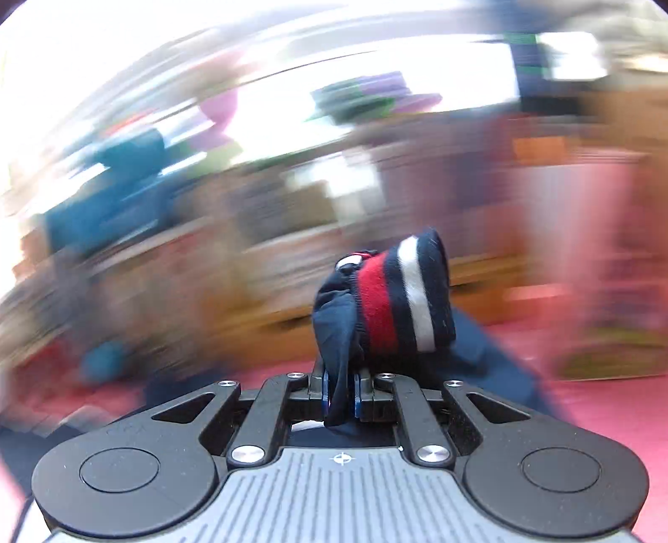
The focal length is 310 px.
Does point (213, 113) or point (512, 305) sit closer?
point (512, 305)

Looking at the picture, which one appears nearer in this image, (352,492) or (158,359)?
(352,492)

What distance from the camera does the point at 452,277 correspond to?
391 mm

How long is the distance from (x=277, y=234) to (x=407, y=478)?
0.427 metres

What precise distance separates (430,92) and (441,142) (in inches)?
3.19

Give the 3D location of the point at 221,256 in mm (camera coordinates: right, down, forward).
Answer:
(-174, -24, 469)

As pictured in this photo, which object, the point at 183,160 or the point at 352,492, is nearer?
the point at 352,492

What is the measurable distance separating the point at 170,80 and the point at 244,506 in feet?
2.118

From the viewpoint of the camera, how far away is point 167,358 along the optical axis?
482mm

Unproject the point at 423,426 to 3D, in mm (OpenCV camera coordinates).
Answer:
(20, 35, 64)

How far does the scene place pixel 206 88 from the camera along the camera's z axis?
1.370 feet

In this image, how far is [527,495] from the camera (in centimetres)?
3.6

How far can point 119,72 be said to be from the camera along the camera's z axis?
459 mm

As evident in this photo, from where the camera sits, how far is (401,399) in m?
0.079

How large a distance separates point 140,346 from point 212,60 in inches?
20.04

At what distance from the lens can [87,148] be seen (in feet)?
1.201

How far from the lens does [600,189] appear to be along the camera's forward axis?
252 mm

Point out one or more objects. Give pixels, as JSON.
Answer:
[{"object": "striped cuff", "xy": [407, 300]}]
